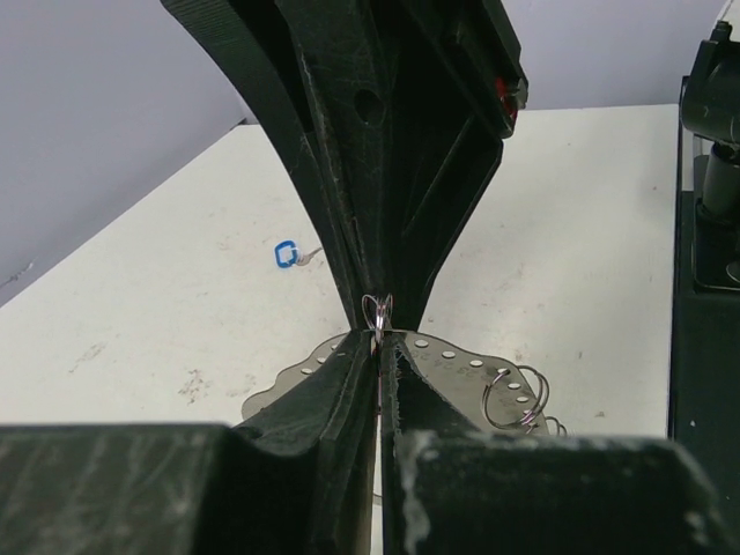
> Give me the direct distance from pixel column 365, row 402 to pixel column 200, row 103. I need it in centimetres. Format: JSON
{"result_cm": 89.7}
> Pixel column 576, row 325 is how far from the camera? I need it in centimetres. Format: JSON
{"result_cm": 36.8}
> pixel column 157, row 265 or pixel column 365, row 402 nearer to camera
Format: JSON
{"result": "pixel column 365, row 402"}
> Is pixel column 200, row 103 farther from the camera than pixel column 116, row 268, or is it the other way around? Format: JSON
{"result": "pixel column 200, row 103"}
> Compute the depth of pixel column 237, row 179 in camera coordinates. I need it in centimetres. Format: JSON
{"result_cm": 72.9}
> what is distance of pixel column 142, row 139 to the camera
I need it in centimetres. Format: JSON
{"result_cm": 80.1}
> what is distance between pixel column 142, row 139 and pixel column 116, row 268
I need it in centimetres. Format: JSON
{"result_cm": 28.4}
